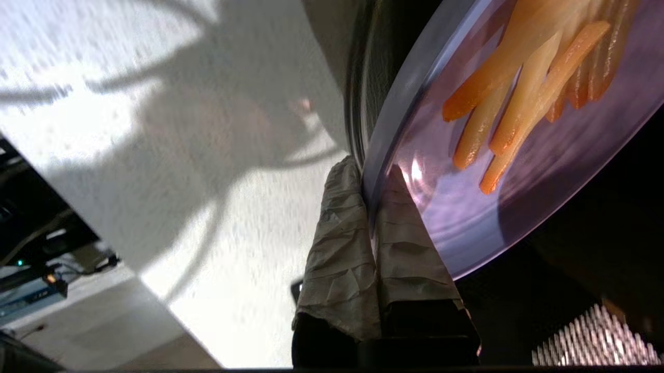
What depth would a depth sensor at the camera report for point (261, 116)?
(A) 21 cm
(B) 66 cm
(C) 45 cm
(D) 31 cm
(A)
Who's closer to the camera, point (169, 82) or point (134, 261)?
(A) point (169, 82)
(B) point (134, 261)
(A)
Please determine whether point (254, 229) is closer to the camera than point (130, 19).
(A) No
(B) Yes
(A)
